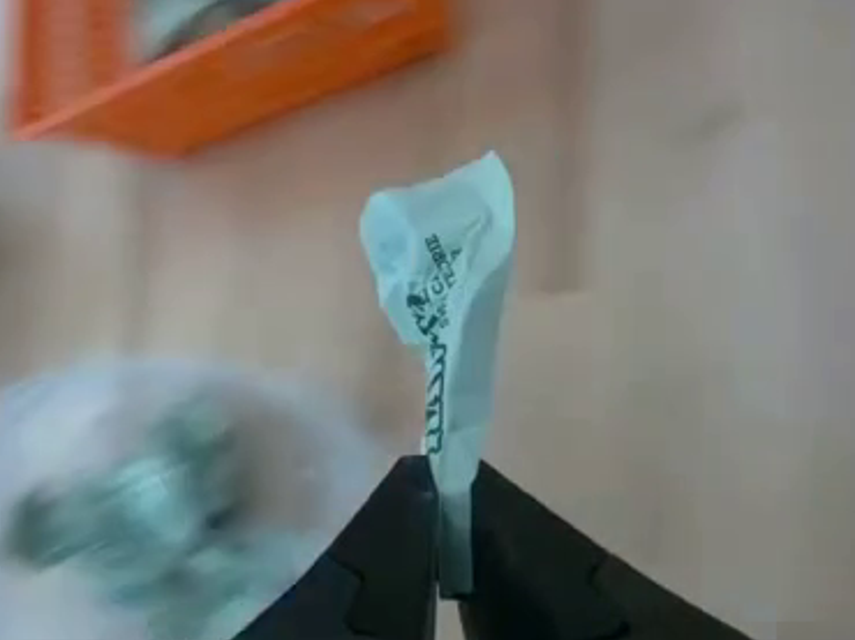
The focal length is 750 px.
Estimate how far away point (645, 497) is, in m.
0.189
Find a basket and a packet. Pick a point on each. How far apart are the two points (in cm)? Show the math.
Basket: at (340, 33), depth ≈ 21.4 cm
Packet: at (433, 225), depth ≈ 10.5 cm
Difference in the image plane ≈ 7.7 cm
Depth difference = 21.4 − 10.5 = 10.9 cm
Straight-line distance = √(difference in the image plane² + depth difference²) = √(7.7² + 10.9²) = 13.3 cm
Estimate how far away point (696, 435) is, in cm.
18.5
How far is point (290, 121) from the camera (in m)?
0.262
